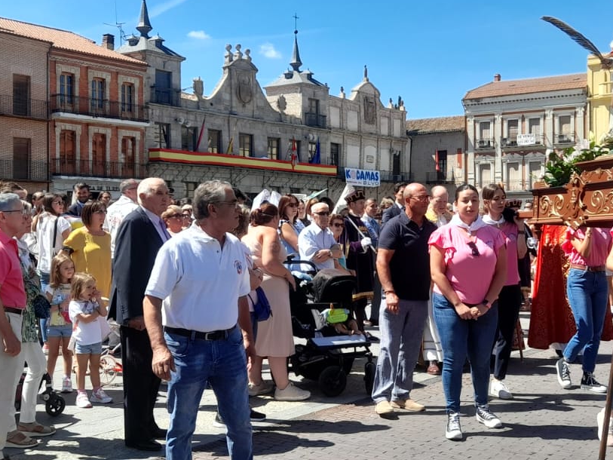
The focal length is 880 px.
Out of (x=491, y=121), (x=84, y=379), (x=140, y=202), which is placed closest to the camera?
(x=140, y=202)

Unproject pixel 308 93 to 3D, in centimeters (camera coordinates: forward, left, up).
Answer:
(6050, -18, 941)

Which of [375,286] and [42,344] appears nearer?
[42,344]

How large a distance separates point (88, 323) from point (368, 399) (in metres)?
2.64

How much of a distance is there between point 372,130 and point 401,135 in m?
3.61

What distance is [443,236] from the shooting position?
6927 mm

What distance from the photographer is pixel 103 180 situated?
153 feet

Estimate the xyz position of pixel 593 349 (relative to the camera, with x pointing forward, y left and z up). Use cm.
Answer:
(847, -282, -118)

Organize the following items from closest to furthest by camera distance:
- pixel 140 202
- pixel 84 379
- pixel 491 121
1. pixel 140 202
2. pixel 84 379
3. pixel 491 121

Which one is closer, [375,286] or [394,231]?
[394,231]

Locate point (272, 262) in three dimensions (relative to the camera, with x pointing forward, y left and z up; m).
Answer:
(7.92, 0.30, -0.29)

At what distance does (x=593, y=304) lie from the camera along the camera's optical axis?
337 inches

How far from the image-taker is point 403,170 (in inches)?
2708

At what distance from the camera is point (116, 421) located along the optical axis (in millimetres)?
7421

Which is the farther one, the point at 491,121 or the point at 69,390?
the point at 491,121

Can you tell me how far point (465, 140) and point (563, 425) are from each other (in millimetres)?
60007

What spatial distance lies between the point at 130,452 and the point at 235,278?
6.80ft

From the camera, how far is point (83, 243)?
361 inches

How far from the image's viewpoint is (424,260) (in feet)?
24.5

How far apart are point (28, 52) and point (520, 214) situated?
130ft

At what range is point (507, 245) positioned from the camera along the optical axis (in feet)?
24.8

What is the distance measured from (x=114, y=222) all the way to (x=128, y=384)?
17.9 feet

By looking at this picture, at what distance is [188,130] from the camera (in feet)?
171
